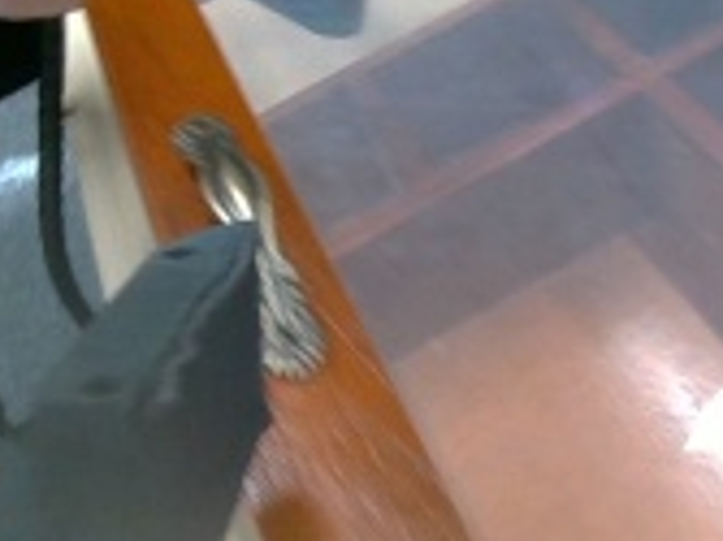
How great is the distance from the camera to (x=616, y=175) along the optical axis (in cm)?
19.1

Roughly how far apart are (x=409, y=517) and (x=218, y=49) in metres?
0.128

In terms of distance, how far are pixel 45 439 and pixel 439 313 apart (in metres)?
0.098

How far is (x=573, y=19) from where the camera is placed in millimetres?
229

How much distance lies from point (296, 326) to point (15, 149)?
1821 millimetres

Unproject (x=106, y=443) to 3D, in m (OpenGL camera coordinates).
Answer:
(-0.020, -0.014, -0.078)

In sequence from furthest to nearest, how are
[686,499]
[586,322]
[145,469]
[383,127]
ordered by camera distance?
[383,127]
[586,322]
[686,499]
[145,469]

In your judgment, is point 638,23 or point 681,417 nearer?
point 681,417

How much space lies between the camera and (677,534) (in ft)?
0.402

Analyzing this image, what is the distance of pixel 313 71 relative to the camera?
21.3 cm

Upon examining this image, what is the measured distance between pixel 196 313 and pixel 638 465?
76mm

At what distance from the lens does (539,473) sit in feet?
0.445

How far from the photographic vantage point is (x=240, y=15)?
226mm

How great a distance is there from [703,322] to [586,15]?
0.325 feet

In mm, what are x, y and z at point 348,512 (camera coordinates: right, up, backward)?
(-1, -30, -118)

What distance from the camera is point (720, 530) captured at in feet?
0.402

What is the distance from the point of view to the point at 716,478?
0.433 ft

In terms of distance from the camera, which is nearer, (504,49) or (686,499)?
(686,499)

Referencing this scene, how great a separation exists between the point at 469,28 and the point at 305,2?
4.1cm

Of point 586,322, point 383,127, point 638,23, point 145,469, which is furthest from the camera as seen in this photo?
point 638,23

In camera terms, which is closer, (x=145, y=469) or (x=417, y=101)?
(x=145, y=469)

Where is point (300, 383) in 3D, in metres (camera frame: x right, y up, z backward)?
(-0.009, -0.017, -0.143)

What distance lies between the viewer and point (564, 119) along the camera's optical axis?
0.670ft
